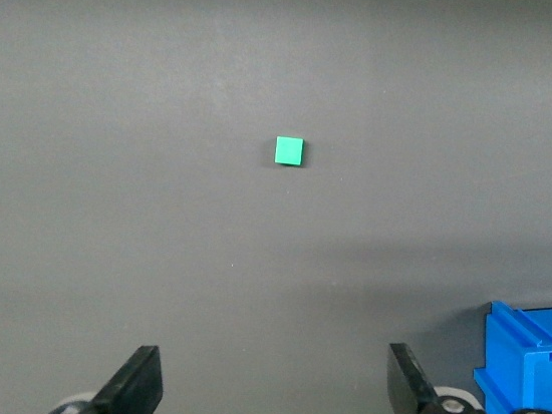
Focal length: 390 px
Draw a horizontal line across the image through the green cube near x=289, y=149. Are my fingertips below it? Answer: yes
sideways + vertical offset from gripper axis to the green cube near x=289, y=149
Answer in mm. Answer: left by 5, up by 131
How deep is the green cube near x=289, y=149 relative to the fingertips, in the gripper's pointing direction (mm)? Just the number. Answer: 381
